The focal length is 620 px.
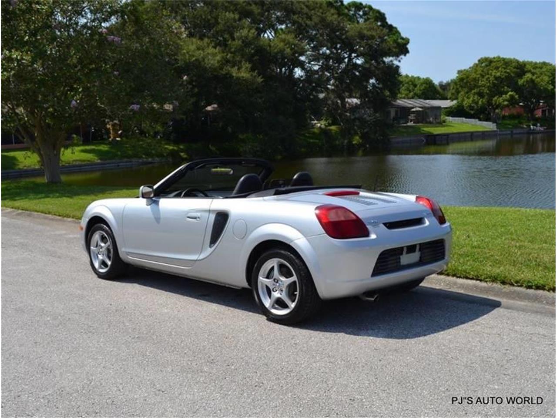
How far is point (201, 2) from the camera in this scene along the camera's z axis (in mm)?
47938

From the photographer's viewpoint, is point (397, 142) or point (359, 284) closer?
point (359, 284)

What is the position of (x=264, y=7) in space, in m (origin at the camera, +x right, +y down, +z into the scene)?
(-1.18, -16.80, 52.16)

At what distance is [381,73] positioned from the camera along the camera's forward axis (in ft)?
190

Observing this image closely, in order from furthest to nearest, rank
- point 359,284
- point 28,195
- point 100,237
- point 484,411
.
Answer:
point 28,195 → point 100,237 → point 359,284 → point 484,411

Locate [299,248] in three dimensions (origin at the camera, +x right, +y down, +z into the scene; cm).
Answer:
(17, 33, 518)

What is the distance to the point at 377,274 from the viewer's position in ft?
17.0

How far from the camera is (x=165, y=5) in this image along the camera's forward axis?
148 ft

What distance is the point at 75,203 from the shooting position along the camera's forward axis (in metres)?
15.2

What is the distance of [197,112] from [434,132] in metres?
40.0

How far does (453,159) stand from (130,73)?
2175cm

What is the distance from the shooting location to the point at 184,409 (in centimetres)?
376

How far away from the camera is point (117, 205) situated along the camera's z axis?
7.20 metres

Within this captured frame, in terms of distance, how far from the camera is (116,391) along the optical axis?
4070 mm

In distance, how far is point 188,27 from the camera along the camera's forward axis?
156 feet

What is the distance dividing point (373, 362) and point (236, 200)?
2176 millimetres

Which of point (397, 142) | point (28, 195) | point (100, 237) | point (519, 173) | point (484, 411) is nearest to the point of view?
point (484, 411)

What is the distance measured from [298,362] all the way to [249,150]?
4118 cm

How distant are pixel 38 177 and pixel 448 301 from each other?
109 feet

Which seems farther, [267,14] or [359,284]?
[267,14]

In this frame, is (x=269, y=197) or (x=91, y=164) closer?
(x=269, y=197)

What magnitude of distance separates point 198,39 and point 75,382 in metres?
44.2

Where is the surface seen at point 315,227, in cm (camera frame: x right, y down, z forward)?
(30, 15, 515)
